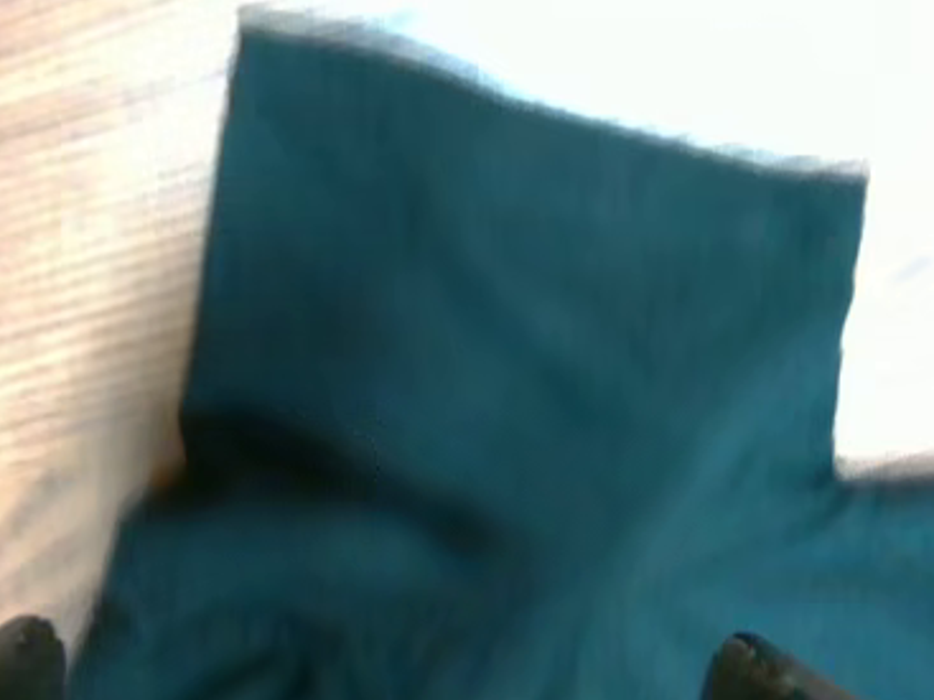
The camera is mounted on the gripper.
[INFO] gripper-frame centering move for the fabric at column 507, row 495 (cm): right: 3.2, down: 5.3
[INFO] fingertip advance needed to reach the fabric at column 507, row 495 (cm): 11.2
